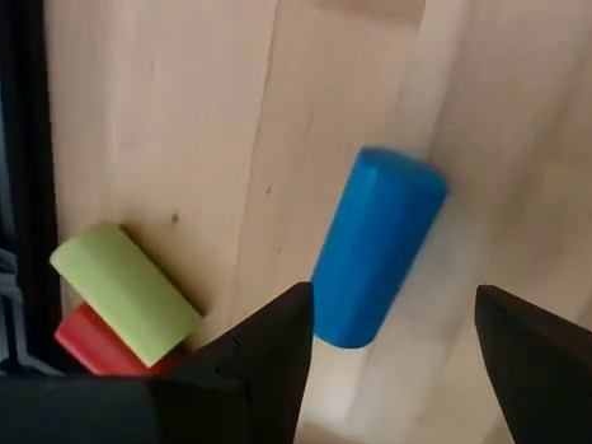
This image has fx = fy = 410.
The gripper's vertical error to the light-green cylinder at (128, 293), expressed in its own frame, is 0.027 m down.
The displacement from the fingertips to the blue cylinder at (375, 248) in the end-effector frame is 0.002 m left, 0.009 m up and 0.018 m forward.
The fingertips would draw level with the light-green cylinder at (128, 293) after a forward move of 0.056 m.
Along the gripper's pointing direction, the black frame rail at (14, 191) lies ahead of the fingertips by 0.076 m.
